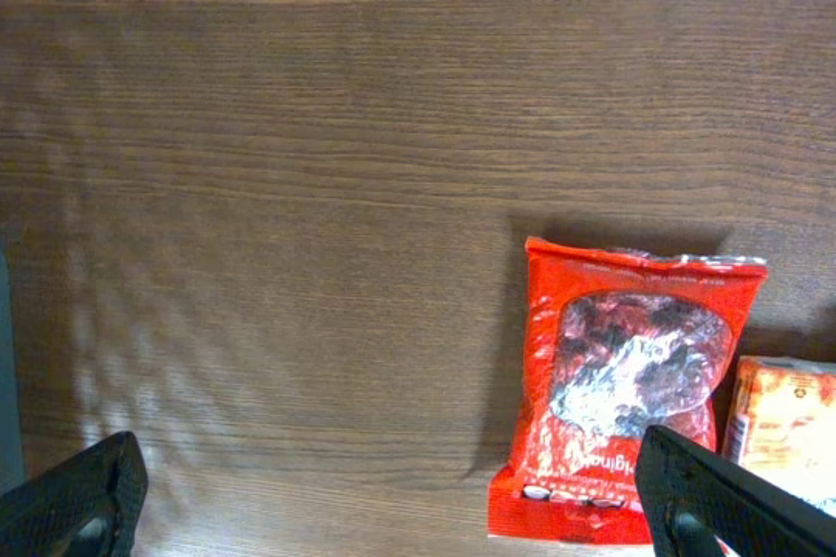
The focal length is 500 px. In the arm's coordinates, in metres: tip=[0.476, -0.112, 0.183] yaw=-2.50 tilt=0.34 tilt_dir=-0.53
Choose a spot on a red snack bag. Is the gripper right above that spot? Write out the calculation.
Red snack bag: at (635, 314)
Going straight down, the gripper lands at: (439, 289)
Offset right in the image: about 0.096 m
Offset up in the image: about -0.005 m
Image right, in the arm's axes = (cos(yaw), sin(yaw)) = (cos(-2.50), sin(-2.50)) = (-0.801, -0.598)
Image up, in the arm's axes = (-sin(yaw), cos(yaw)) = (0.598, -0.801)
Move = offset right * image right + offset up * image up = 0.096 * (-0.801, -0.598) + (-0.005) * (0.598, -0.801) = (-0.080, -0.053) m
New position = tip + move = (0.476, -0.112) + (-0.080, -0.053) = (0.396, -0.165) m
Distance to move = sqrt((-0.080)^2 + (-0.053)^2) = 0.096 m
Lined up (within 0.02 m)? 0.096 >= 0.02, so no
